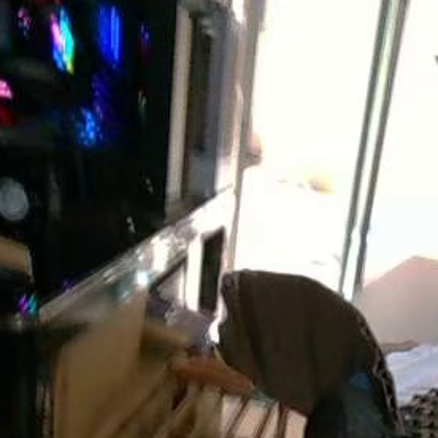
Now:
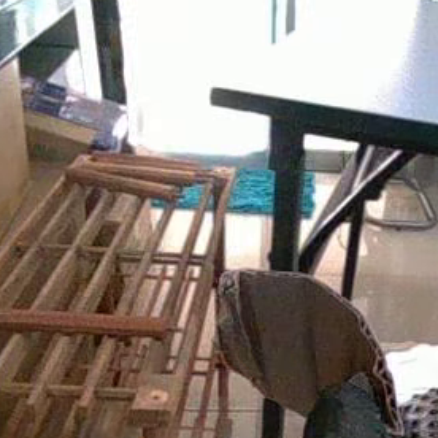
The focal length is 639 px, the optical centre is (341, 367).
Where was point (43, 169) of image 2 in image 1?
[148, 363]
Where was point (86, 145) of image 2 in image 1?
[183, 348]
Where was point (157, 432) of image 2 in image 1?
out of view
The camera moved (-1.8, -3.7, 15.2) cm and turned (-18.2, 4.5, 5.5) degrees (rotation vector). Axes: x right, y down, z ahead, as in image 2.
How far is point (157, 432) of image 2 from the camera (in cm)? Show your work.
Same point in image 1: out of view, so can't triangulate
Depth by eye ≈ 60.0 cm
